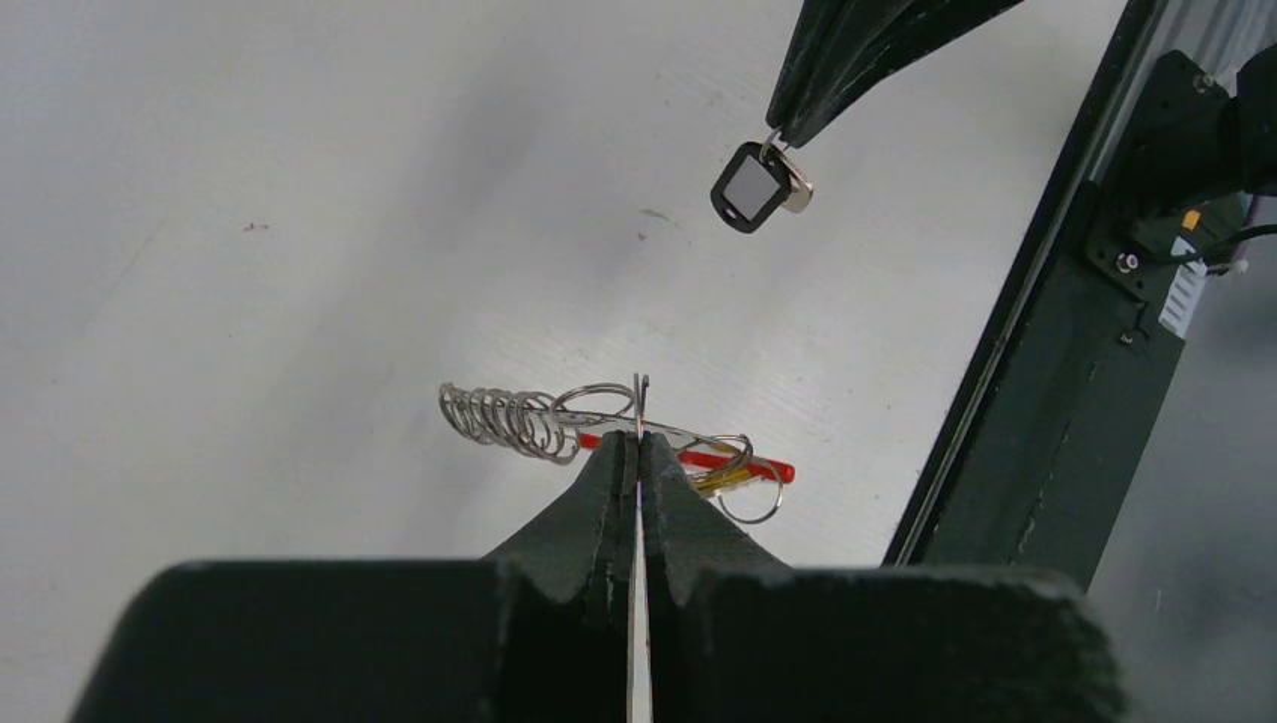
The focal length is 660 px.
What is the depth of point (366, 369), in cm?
34.3
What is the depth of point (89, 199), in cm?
31.7
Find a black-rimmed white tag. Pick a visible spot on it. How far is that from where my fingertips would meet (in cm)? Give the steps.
Where the fingertips would meet: pixel (641, 447), depth ≈ 14.9 cm
Black-rimmed white tag: pixel (752, 189), depth ≈ 21.2 cm
Ahead = object depth − fingertip depth = 21.2 − 14.9 = 6.3 cm
Right of the fingertips ≈ 3.5 cm
Down from the fingertips ≈ -7.6 cm
Total distance = √(ahead² + right² + down²) = √(6.3² + 3.5² + (-7.6)²) = 10.5 cm
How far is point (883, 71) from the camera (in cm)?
18.3
